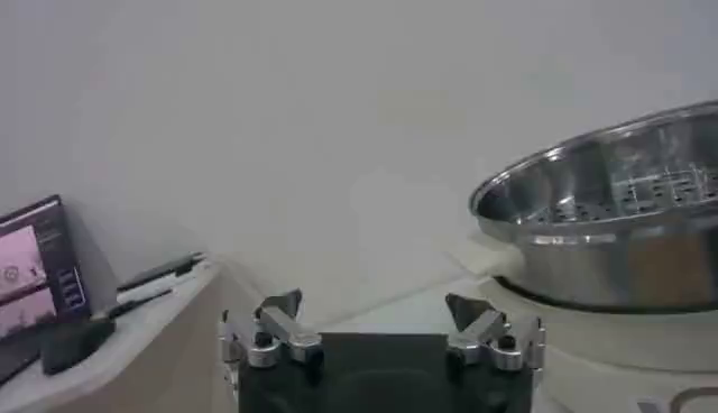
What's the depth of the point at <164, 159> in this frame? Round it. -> 73 cm
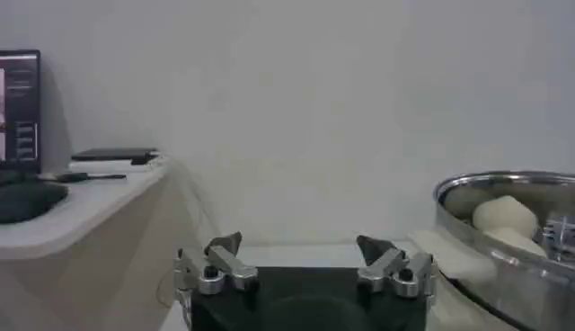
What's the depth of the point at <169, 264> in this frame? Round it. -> 75 cm
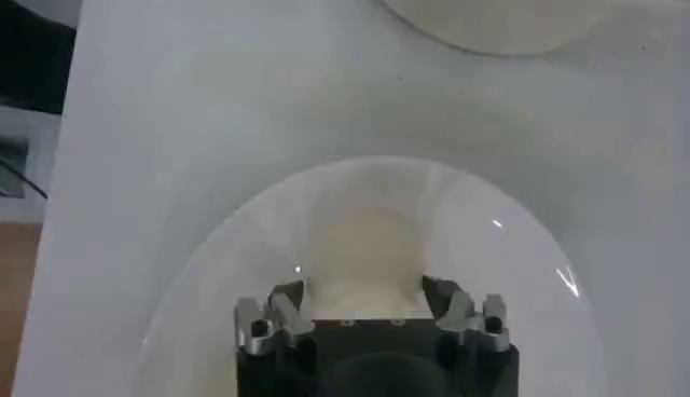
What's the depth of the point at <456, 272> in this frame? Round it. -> 25 cm
